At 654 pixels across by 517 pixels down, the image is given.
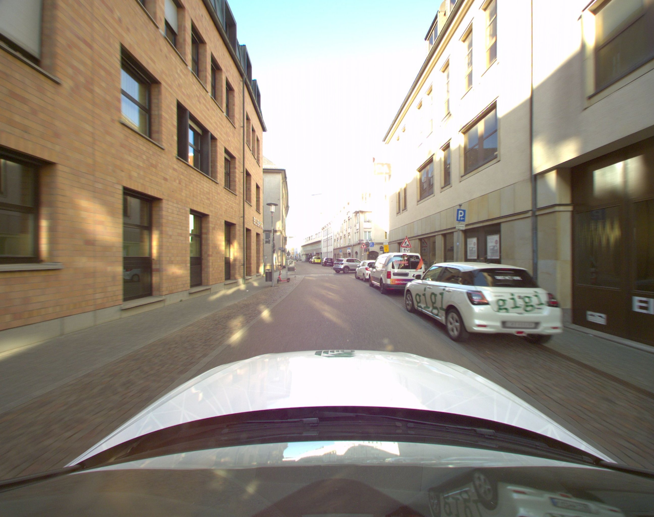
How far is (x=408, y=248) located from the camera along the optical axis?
1643cm

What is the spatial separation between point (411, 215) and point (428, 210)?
2560mm

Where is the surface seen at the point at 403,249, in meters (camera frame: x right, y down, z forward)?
(4.81, -0.52, 16.45)

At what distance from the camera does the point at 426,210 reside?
14.5m

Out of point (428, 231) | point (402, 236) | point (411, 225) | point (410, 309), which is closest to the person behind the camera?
point (410, 309)

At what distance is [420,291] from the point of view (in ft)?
20.7

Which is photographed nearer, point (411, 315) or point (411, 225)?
point (411, 315)

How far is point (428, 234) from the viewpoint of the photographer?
46.4ft

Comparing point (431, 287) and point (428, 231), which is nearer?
point (431, 287)

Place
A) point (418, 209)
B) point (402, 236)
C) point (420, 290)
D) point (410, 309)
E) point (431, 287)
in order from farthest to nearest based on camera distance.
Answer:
1. point (402, 236)
2. point (418, 209)
3. point (410, 309)
4. point (420, 290)
5. point (431, 287)

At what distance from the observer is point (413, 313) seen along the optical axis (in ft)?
22.5

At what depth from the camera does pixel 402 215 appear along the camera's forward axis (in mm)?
18638

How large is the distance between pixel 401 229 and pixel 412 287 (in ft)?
42.7

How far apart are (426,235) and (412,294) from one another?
28.5ft

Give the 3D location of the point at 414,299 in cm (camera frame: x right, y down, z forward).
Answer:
(228, 114, 671)

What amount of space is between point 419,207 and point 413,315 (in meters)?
10.5

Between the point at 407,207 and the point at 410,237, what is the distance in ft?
7.04

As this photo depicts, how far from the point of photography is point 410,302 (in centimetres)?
692

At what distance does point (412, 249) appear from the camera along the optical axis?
1676 cm

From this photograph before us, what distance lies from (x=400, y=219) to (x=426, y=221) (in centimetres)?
467

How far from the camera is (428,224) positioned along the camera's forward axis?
1421cm

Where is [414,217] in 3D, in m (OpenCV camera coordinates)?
(5.53, -2.61, 16.22)
